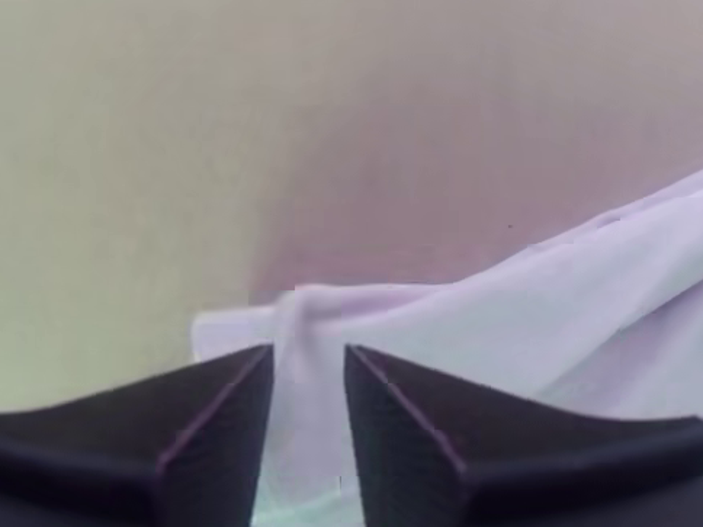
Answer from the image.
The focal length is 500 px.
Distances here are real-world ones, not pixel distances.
Between pixel x=283, y=195 and pixel x=693, y=21, the distance is 9.2 inches.
Between pixel x=37, y=100 and pixel x=485, y=246, the distance is 7.5 inches.
Between pixel x=74, y=291 and pixel x=137, y=198, the distance is 1.8 inches.
Pixel x=74, y=291 has a depth from the camera of 7.0 inches.
